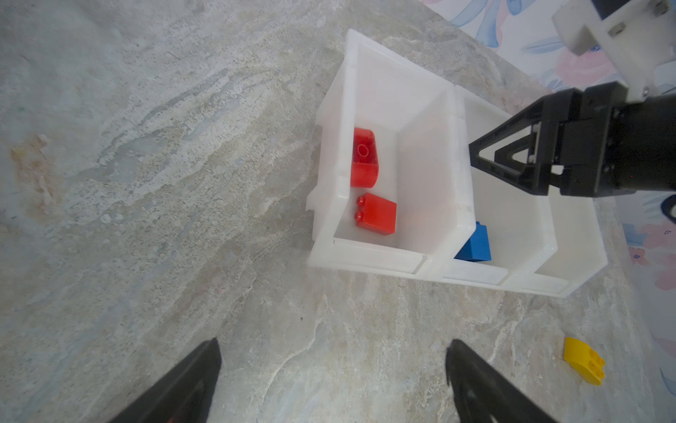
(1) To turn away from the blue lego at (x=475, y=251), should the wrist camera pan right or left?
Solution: Left
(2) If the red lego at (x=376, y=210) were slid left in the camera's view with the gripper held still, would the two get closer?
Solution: Yes
